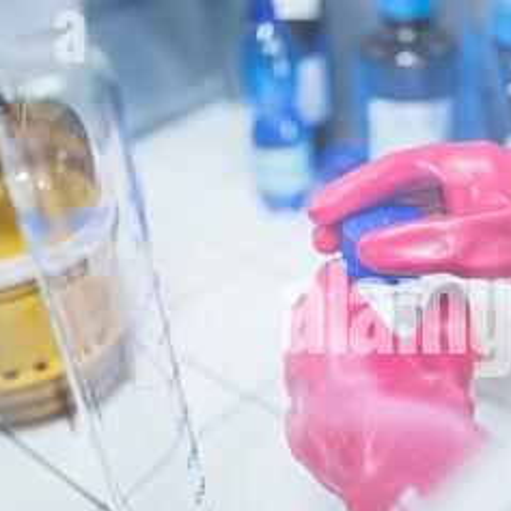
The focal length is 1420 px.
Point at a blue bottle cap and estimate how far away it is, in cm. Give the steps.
Position in the image: (367, 227)
Edges: (348, 270), (393, 205)
Size in pixels = sqrt((393 - 348)^2 + (270 - 205)^2) = 79 px
True size: about 4.8 cm
Depth = focal length * true size / size in pixels = 1420 * 4.8 / 79 = 86.3 cm
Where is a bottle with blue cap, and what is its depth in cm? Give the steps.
Position in the image: (382, 287)
Edges: (365, 212), (410, 335)
Size in pixels = sqrt((410 - 365)^2 + (335 - 212)^2) = 131 px
True size: about 7.9 cm
Depth = focal length * true size / size in pixels = 1420 * 7.9 / 131 = 85.6 cm
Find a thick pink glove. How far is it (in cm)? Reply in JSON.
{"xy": [509, 216], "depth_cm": 83.8}
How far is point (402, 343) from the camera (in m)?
0.863
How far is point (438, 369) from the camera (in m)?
0.857
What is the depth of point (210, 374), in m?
1.094
